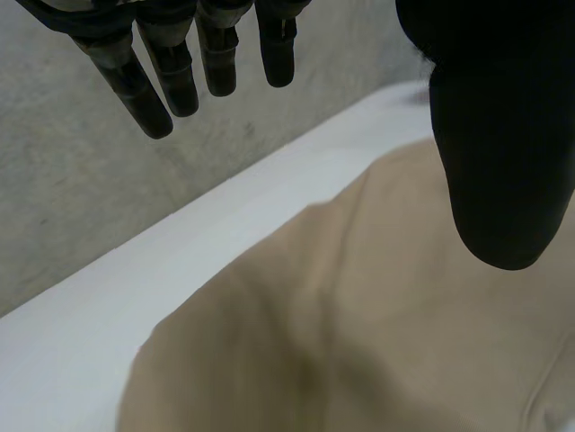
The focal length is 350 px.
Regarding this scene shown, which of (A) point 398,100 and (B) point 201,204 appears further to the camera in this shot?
(A) point 398,100

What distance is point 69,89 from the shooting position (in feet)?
1.857

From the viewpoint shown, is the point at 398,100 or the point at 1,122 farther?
the point at 398,100

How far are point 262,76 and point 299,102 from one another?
111mm

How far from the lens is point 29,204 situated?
0.561 m

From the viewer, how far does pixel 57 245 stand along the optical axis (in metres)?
0.593

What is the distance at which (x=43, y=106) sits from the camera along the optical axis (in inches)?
21.66

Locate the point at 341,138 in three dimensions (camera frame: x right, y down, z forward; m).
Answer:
(0.107, -0.162, 0.707)

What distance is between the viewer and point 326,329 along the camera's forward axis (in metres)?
0.296

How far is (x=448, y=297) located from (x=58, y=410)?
36.9 centimetres

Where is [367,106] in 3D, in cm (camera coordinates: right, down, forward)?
(19.2, -27.4, 85.9)

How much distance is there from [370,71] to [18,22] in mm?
756

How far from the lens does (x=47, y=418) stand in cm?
32.7

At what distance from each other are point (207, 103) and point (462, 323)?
609 millimetres

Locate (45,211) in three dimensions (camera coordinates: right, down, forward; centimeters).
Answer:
(-40.0, -1.2, 57.6)

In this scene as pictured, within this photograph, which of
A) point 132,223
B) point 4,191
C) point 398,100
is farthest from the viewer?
point 398,100

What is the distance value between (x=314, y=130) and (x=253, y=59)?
8.20 inches

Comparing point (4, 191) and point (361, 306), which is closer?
point (361, 306)

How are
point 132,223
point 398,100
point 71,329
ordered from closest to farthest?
1. point 71,329
2. point 132,223
3. point 398,100

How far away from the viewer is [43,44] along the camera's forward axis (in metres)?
0.537

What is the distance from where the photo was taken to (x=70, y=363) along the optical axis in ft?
1.267

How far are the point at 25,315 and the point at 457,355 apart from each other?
600 mm

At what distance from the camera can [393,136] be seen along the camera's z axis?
0.613m
